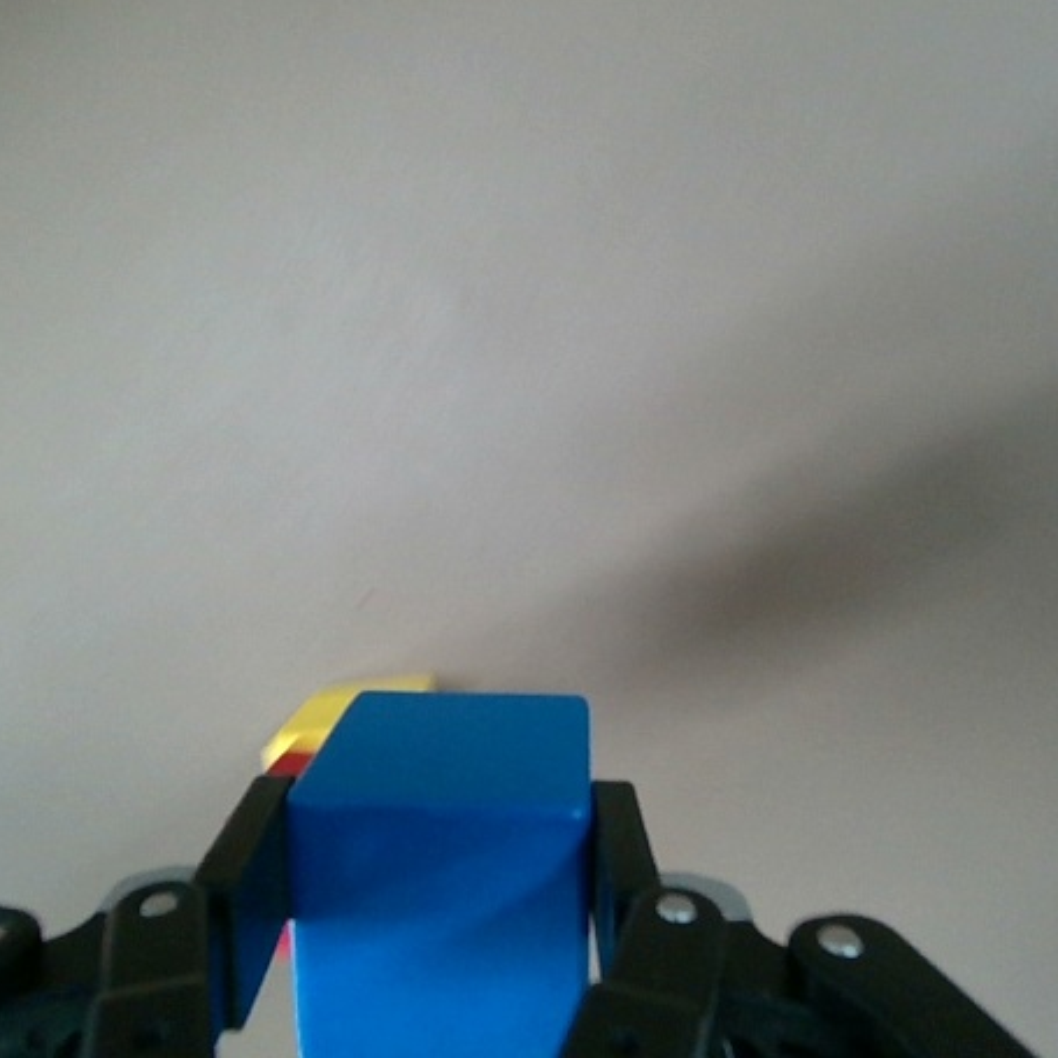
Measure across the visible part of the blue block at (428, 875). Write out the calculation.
Real span ~ 4.6 cm
Endpoints: (294, 875), (584, 875)
Span in the image = 584 - 294 = 290 px
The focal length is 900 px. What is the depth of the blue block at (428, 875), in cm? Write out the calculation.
Distance from the camera = focal length * real span / span in the image = 900 * 4.6 / 290 = 14.3 cm
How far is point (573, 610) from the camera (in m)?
0.347
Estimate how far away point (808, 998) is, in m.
0.102
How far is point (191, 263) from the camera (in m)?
0.343
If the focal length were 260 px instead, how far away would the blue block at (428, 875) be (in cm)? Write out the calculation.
Distance from the camera = focal length * real span / span in the image = 260 * 4.6 / 290 = 4.1 cm
